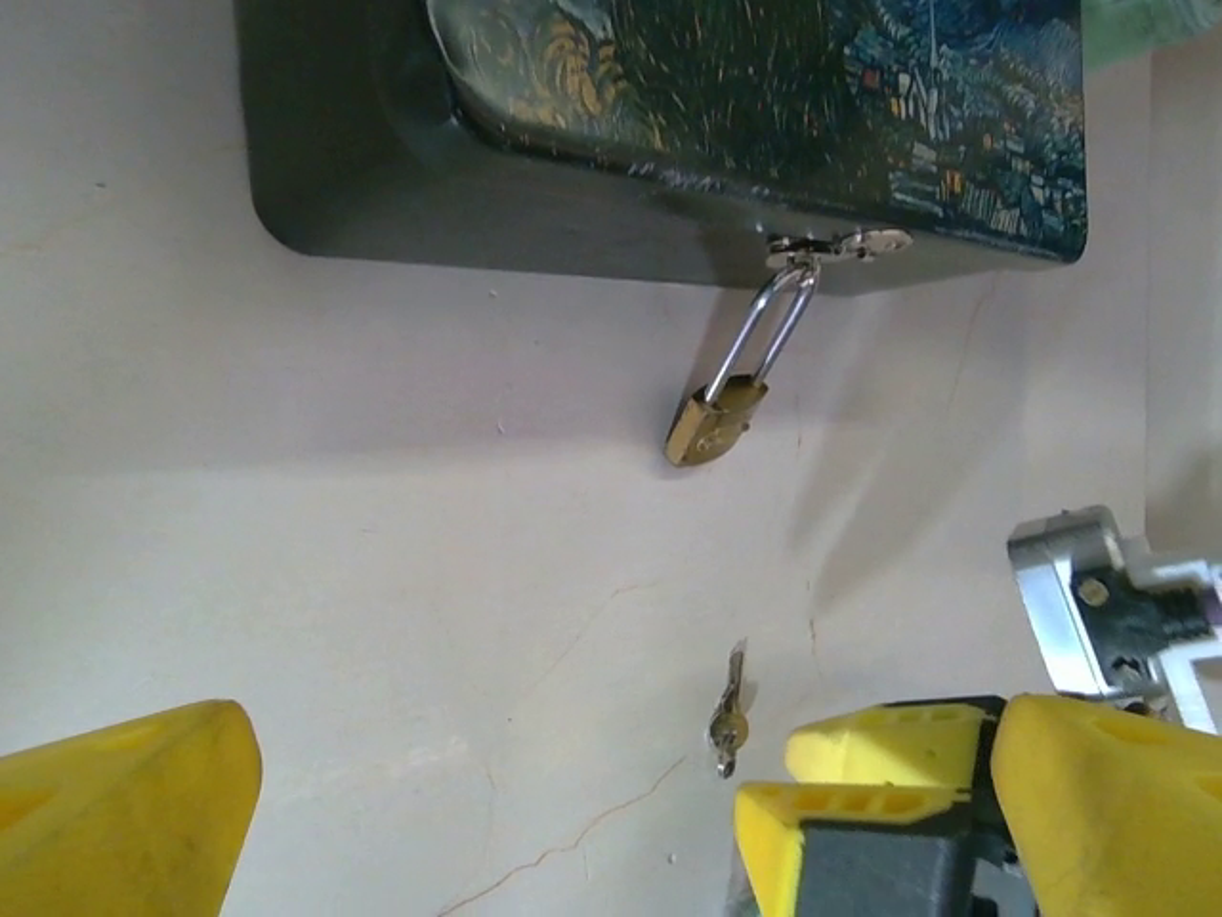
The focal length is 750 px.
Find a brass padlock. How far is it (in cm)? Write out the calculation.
Pixel: (711, 421)
Edges: (682, 467), (818, 262)
Apparent span = √((818 - 682)² + (467 - 262)²) = 246 px
Physical span ≈ 7.5 cm
Depth = focal length · physical span / apparent span = 750 · 7.5 / 246 = 22.9 cm
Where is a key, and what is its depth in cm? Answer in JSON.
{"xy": [728, 726], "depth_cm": 26.4}
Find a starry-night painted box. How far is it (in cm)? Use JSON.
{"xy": [604, 138], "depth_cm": 11.9}
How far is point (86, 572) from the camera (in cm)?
14.5
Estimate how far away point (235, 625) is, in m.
0.163
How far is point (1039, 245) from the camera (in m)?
0.225
